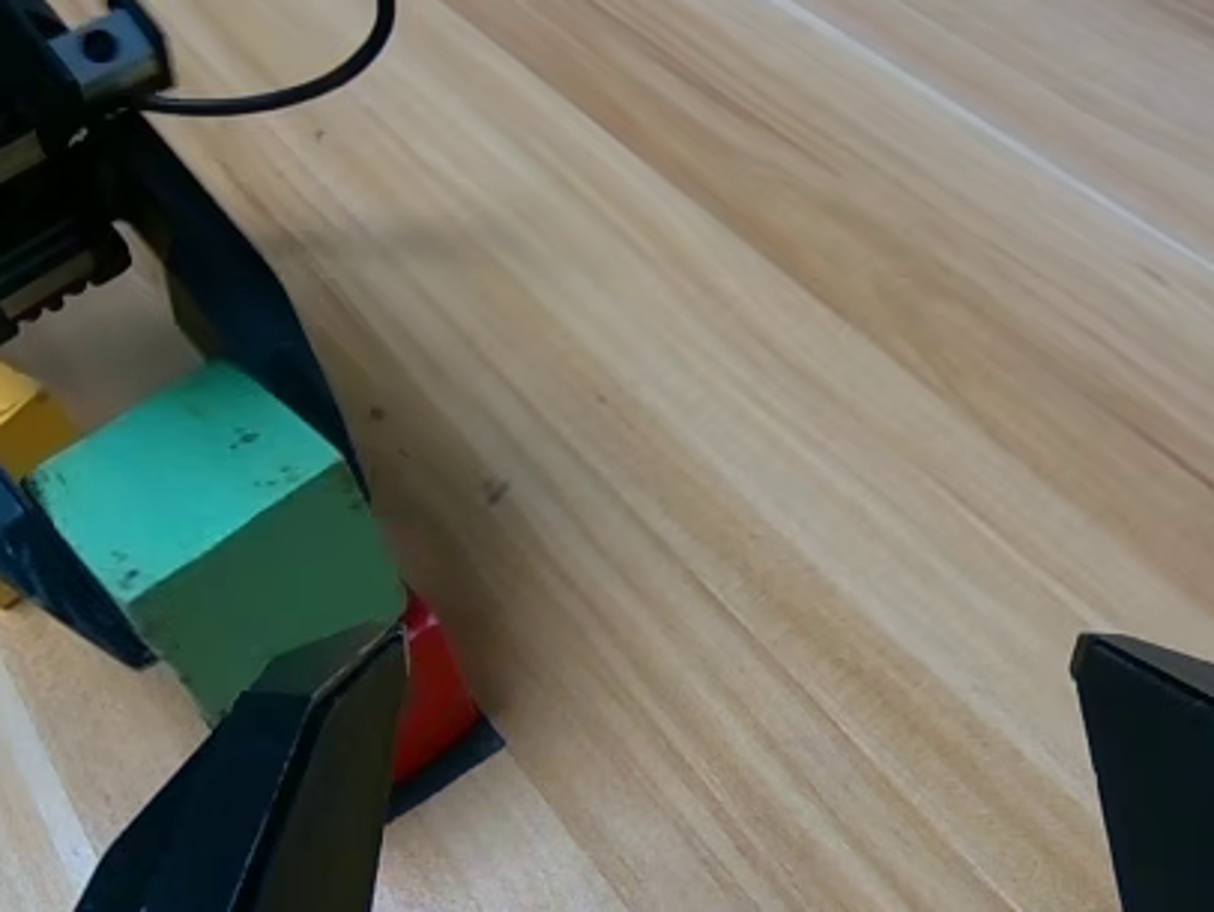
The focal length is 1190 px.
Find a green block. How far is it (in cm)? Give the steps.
Location: (216, 515)
Edge pixels: (119, 604), (346, 465)
Apparent size = √((346 − 119)² + (604 − 465)²) = 266 px
Actual size ≈ 3.9 cm
Distance = focal length × actual size ÷ apparent size = 1190 × 3.9 ÷ 266 = 17.4 cm
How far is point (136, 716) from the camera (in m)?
0.256
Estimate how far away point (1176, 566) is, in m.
0.255
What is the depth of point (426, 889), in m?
0.228
